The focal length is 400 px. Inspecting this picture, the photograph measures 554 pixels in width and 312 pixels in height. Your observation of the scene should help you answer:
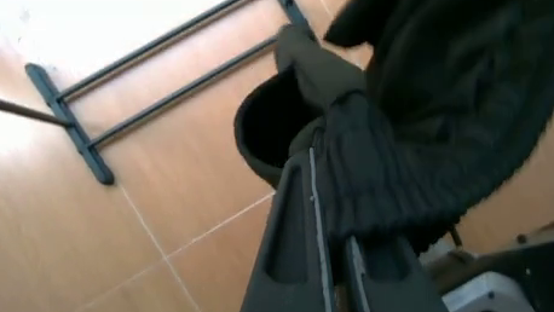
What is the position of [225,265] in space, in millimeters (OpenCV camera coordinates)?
(-176, 380, 1356)

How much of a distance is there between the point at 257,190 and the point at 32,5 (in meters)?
0.971

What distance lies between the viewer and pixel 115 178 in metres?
1.350

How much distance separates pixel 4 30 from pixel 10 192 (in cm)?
53.6

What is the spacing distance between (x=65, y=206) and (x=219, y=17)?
32.65 inches

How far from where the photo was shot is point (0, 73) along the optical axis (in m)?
1.349

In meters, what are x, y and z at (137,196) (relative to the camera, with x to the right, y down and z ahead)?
(-0.470, 0.139, 1.351)

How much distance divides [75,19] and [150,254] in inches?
32.76

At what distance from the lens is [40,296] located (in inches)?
51.20

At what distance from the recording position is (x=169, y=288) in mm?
1333

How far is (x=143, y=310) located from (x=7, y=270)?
0.456 m

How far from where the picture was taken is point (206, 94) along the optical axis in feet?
4.593

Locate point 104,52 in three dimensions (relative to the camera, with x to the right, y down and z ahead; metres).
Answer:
(-0.581, -0.349, 1.384)

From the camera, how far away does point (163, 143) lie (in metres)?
1.373

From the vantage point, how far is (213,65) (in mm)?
1411

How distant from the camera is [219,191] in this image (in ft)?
4.515

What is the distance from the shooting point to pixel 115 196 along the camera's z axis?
134.6 centimetres

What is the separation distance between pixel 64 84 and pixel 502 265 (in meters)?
1.384
